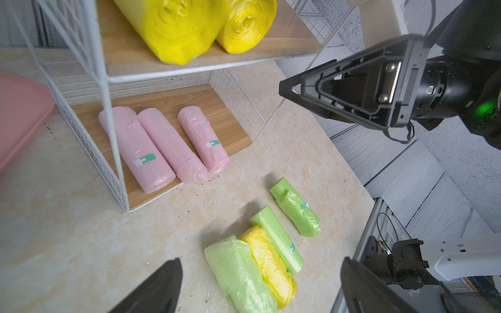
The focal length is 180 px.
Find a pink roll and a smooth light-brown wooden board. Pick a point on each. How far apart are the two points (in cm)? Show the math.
Pink roll: at (194, 121), depth ≈ 33.7 cm
Smooth light-brown wooden board: at (201, 96), depth ≈ 43.0 cm
Gap in the image plane ≈ 8.2 cm
Depth gap = 43.0 - 33.7 = 9.3 cm
Distance = √(gap in the image plane² + depth gap²) = √(8.2² + 9.3²) = 12.4 cm
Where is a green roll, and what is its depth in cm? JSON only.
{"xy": [265, 220], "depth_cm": 34.2}
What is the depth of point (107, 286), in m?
0.225
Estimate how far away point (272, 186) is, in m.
0.437
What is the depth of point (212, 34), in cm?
11.6
